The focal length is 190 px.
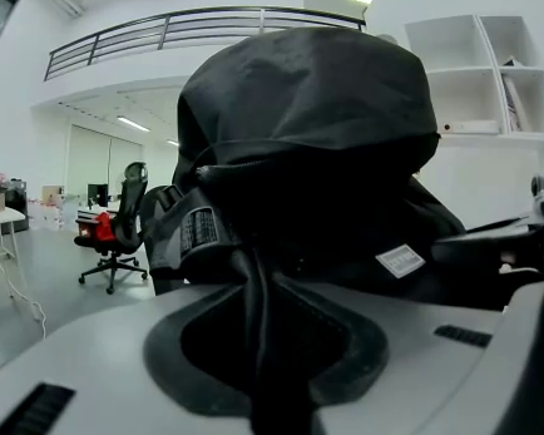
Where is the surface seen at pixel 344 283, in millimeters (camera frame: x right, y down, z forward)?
(60, 56, 153)

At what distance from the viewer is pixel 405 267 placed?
0.542ft

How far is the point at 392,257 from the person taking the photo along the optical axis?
0.552ft

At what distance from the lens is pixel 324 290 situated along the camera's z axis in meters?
0.086

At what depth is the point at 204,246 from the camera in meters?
0.110

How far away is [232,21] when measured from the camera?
150.6 cm

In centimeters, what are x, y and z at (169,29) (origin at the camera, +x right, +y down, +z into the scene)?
(-130.4, -238.7, 149.0)

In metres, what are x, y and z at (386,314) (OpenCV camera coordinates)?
(0.042, 0.036, 0.062)

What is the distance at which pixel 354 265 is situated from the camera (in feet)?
0.527

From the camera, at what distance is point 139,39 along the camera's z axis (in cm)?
152.3

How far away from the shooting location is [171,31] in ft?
4.951

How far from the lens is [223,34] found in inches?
66.59
